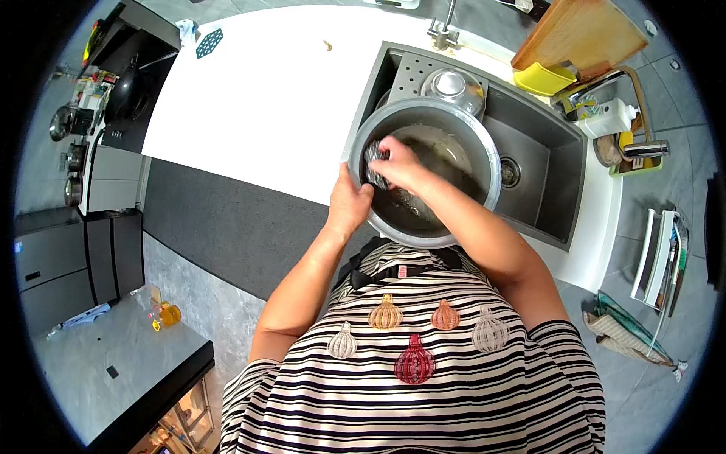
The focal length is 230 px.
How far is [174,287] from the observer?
1580 mm

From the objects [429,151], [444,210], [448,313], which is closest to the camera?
[448,313]

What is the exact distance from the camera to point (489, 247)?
11.51 inches

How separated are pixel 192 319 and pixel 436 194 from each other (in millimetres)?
2345

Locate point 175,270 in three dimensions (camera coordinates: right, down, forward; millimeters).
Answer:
(-1767, 350, 1549)

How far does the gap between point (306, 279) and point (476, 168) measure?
395mm

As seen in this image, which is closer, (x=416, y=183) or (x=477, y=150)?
(x=416, y=183)

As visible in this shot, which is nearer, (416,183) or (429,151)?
(416,183)

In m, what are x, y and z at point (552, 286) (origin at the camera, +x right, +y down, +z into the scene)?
(0.245, 0.073, 0.235)

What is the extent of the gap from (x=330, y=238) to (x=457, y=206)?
19.5 centimetres

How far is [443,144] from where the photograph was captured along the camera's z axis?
48.6 cm

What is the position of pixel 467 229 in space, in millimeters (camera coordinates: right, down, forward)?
(142, -4, 318)

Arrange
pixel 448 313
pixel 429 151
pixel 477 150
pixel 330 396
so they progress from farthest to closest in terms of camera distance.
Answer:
1. pixel 429 151
2. pixel 477 150
3. pixel 448 313
4. pixel 330 396

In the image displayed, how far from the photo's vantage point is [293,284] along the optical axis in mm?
346

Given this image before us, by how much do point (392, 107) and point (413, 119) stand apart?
0.244ft

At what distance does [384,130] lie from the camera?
44.3 cm

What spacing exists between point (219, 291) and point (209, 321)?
0.382m

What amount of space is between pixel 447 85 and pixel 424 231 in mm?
344

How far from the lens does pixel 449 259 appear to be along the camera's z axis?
37.2cm

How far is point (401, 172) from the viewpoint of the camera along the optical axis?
1.157ft

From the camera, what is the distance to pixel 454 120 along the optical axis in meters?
0.410

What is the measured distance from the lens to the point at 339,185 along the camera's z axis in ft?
1.243
